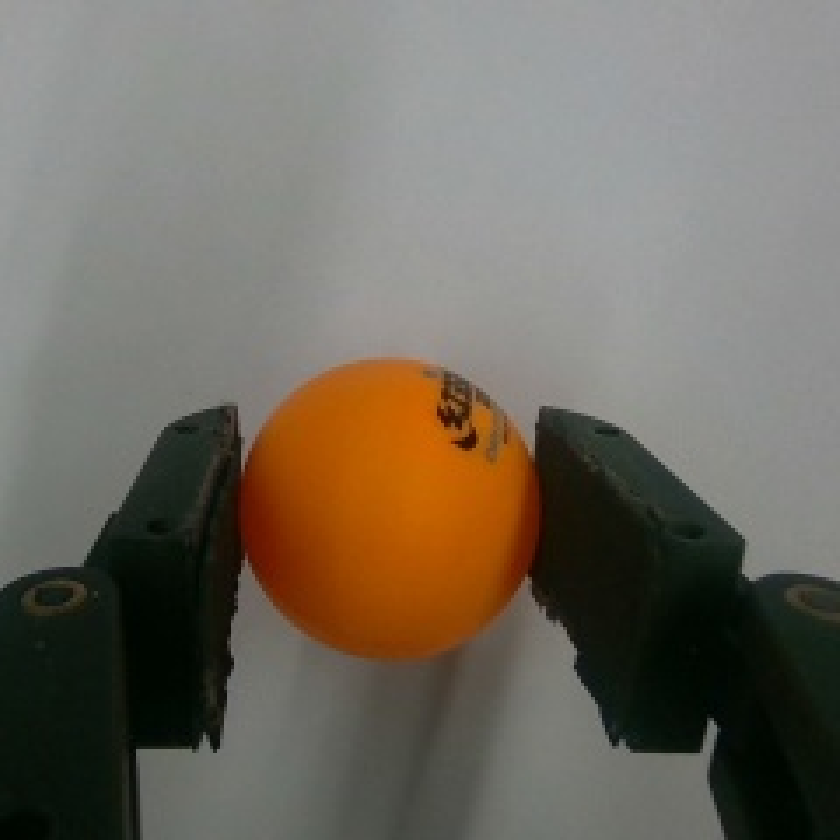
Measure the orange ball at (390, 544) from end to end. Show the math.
True size ≈ 3.3 cm
Edge pixels: (390, 362), (390, 656)
Size in pixels = 656 − 362 = 294 px
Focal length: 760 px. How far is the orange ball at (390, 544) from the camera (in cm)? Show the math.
Distance = focal length × true size ÷ size in pixels = 760 × 3.3 ÷ 294 = 8.5 cm
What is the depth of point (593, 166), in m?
0.147
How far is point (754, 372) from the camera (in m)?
0.138
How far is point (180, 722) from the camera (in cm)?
7.5
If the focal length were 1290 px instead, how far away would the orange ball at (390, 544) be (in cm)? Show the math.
Distance = focal length × true size ÷ size in pixels = 1290 × 3.3 ÷ 294 = 14.5 cm
